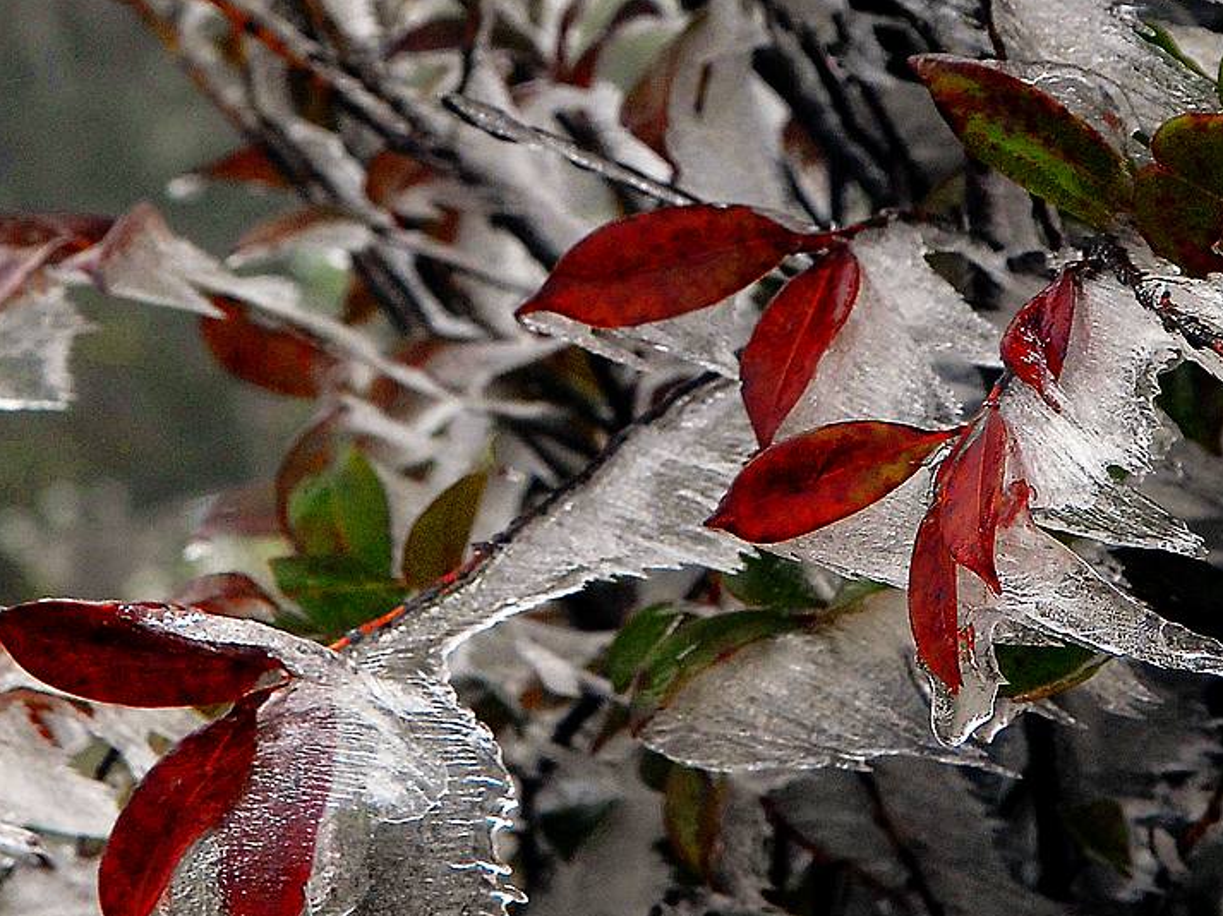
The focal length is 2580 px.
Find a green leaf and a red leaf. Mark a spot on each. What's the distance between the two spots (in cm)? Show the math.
Green leaf: at (1028, 136), depth ≈ 40.6 cm
Red leaf: at (126, 652), depth ≈ 40.7 cm
Offset across the image ≈ 16.4 cm
Depth offset = 40.7 - 40.6 = 0.1 cm
Straight-line distance = sqrt(offset across the image^2 + depth offset^2) = sqrt(16.4^2 + 0.1^2) = 16.4 cm
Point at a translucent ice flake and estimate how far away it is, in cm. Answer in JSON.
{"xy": [364, 844], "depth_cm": 40.5}
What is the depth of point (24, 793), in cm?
50.4
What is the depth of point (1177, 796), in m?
0.51
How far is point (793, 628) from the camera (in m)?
0.47
